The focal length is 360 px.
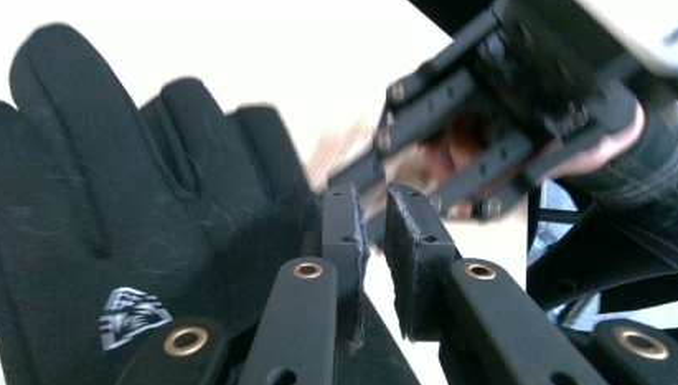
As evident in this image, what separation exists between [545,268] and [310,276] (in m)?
0.461

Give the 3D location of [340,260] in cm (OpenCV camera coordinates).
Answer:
(0.0, 1.5, 7.9)

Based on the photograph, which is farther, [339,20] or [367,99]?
[339,20]

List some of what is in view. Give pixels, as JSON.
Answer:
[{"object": "glove", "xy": [114, 223]}]

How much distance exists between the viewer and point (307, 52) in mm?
263

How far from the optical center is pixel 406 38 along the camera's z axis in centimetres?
34.1

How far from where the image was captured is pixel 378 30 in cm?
32.2

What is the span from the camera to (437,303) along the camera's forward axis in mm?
78

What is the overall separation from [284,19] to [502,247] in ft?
0.747

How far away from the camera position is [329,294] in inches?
2.55

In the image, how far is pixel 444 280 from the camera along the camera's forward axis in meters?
0.074

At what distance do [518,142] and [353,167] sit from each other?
0.234 feet

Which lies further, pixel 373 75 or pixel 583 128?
pixel 373 75

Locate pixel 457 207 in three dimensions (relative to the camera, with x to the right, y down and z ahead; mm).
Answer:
(51, 6, 153)

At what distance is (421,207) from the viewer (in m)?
0.092

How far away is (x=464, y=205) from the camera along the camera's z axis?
0.157 m

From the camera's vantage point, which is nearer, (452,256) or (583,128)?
(452,256)

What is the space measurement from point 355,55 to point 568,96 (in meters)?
0.183
